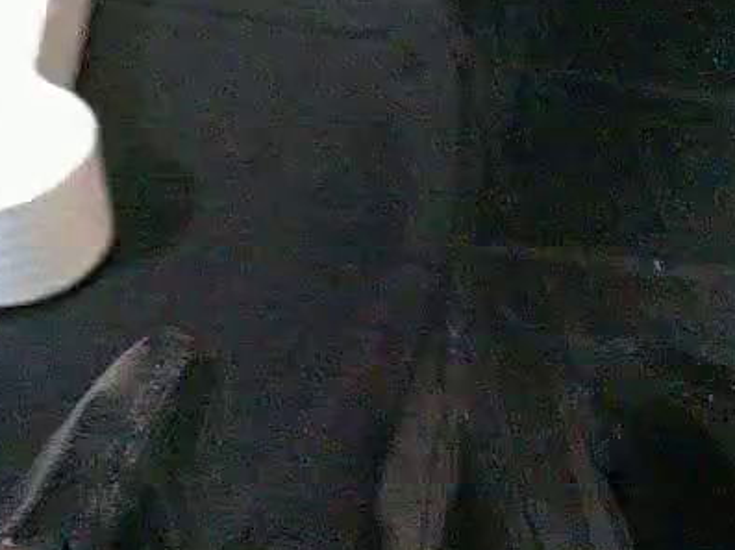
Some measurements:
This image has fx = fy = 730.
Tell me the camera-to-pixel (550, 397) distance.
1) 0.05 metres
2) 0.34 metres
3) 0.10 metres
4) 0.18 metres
4) 0.18 metres
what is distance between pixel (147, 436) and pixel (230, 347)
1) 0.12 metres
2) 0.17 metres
1) 0.12 metres
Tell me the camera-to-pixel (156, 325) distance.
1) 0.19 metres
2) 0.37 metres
1) 0.19 metres
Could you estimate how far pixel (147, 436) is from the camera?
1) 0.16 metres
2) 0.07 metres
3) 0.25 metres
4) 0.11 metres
2) 0.07 metres
